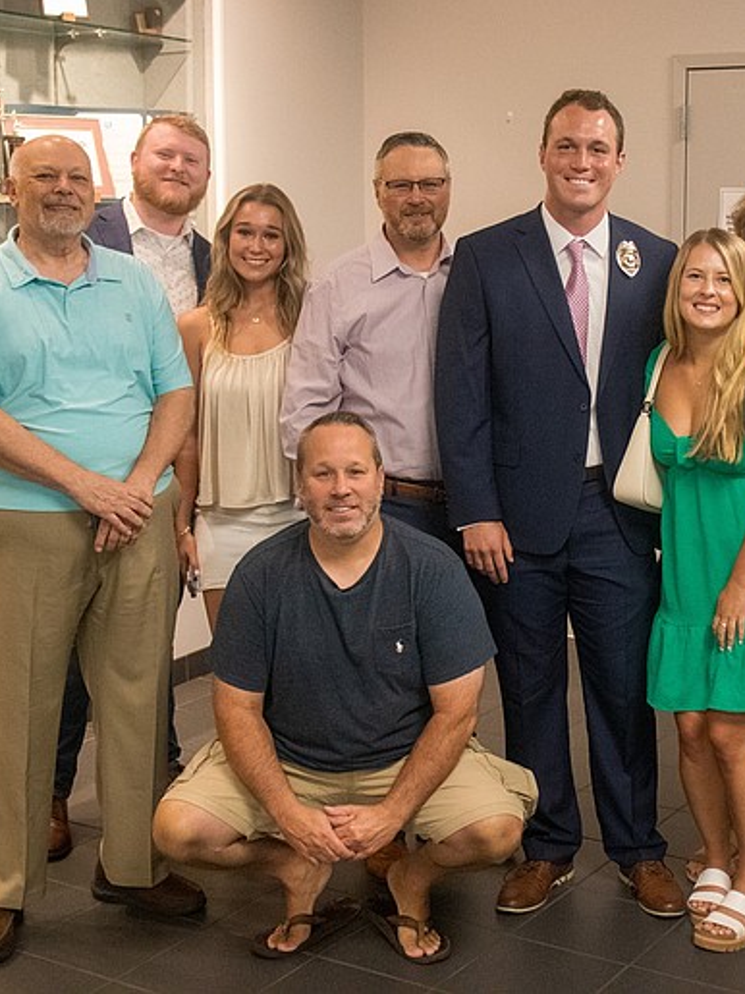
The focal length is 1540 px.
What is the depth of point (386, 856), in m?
3.434
